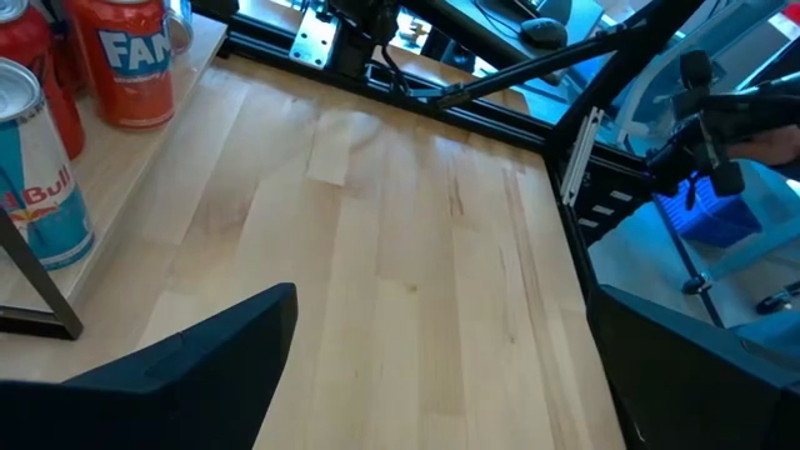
How far away from the viewer does the red can located at (120,25) sit?
~0.288 metres
how far left right up down to get on the red can located at (120,25)
left by 0.215 metres, up by 0.095 metres
